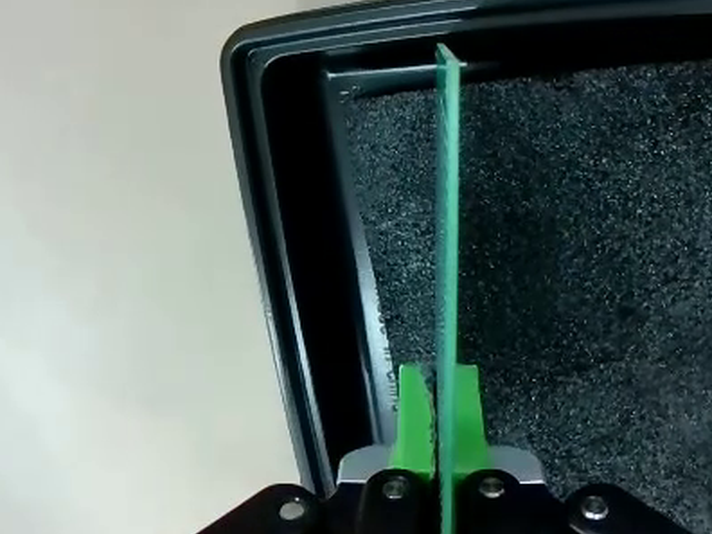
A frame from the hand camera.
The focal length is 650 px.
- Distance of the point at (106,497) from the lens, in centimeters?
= 29
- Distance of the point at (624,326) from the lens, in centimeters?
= 16
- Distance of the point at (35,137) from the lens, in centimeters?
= 23
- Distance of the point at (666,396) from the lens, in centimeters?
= 16
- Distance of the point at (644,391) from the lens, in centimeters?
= 16
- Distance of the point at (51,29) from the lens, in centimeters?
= 21
